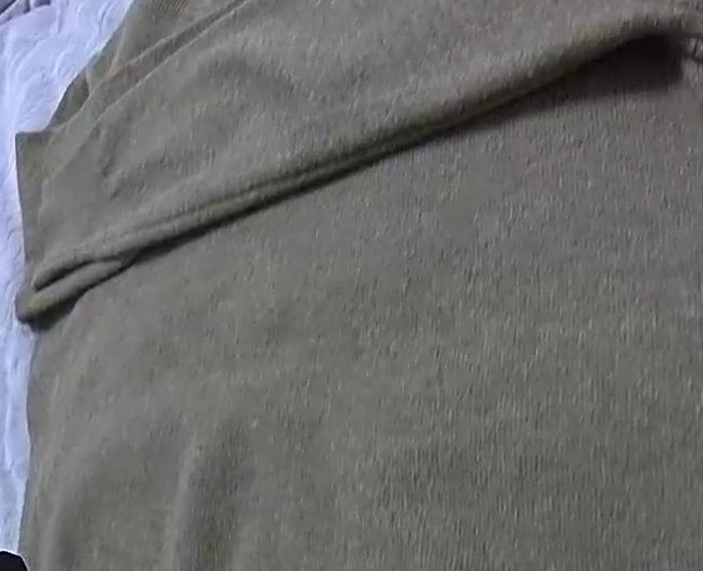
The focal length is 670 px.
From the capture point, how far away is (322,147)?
0.258 m

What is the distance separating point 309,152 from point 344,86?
31 millimetres

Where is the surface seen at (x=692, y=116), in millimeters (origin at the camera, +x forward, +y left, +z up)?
(180, -98, 57)

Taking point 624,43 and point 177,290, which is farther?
point 177,290

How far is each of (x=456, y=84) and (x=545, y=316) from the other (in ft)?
0.300

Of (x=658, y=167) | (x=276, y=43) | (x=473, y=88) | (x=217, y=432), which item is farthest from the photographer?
(x=276, y=43)

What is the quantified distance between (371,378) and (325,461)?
0.108 ft

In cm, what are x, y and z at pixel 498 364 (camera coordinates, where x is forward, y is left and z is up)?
(19.5, -4.4, -2.3)

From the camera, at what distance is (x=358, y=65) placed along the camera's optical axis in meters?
0.264

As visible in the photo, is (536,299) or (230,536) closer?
(536,299)

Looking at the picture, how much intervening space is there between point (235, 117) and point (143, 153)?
72mm

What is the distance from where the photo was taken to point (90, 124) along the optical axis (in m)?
0.399

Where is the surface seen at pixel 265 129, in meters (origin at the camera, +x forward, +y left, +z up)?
(0.288, 0.039, 0.069)

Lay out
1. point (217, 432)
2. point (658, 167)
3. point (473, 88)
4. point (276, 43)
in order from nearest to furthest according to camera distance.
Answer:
point (658, 167)
point (473, 88)
point (217, 432)
point (276, 43)

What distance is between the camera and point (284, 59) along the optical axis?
298 millimetres

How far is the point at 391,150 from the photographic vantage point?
0.247 meters

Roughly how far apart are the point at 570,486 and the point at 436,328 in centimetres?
6.7

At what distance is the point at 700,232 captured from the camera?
0.557 feet

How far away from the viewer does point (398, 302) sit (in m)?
0.225

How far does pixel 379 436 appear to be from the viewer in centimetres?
21.3

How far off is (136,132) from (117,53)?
81mm

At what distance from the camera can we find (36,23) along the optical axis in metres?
0.575

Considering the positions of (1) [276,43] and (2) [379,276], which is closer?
(2) [379,276]
